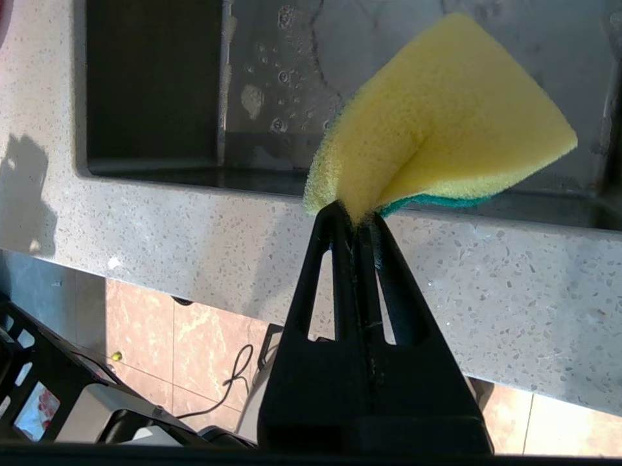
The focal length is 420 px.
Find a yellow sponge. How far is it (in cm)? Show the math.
Position in the image: (451, 127)
Endpoints: (370, 79), (464, 199)
Size in pixels = √((464 − 370)² + (199 − 79)²) = 152 px
Physical size ≈ 4.7 cm
Depth = focal length × physical size / size in pixels = 420 × 4.7 / 152 = 13.0 cm
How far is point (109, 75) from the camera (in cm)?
44.9
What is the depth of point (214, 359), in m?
1.558
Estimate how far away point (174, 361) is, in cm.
165.7
